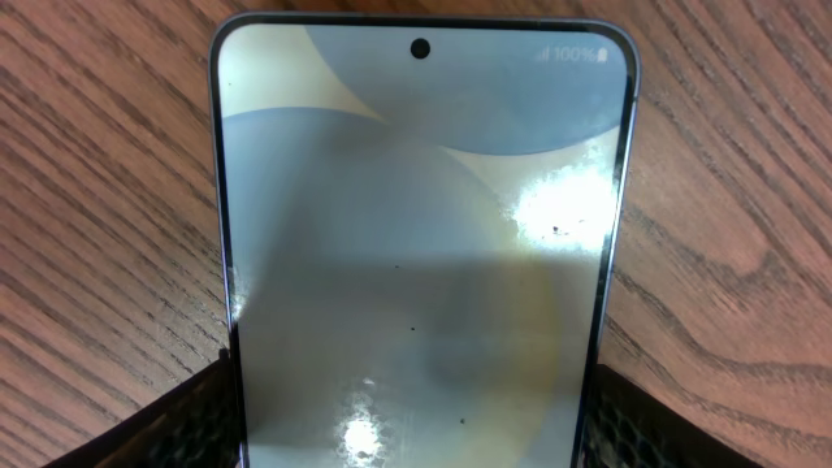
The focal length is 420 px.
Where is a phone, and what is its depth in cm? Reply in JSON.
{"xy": [423, 134], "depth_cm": 7.5}
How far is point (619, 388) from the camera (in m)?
0.080
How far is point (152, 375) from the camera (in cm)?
10.3
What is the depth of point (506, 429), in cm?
9.0
